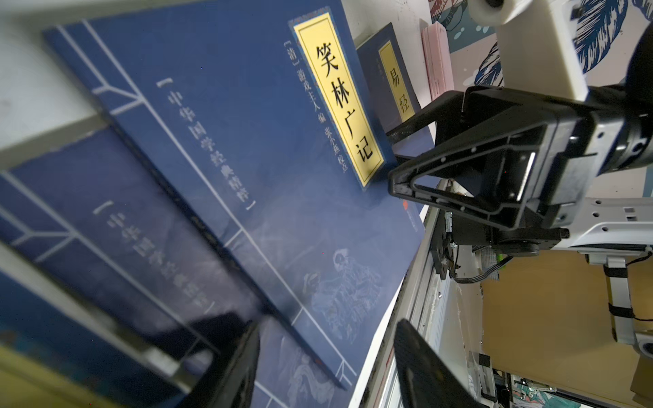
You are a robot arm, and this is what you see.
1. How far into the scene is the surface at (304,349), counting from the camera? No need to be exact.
about 12 centimetres
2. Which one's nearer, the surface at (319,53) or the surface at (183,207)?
the surface at (183,207)
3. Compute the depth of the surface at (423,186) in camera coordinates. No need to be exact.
about 14 centimetres
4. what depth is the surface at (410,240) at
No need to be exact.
about 20 centimetres
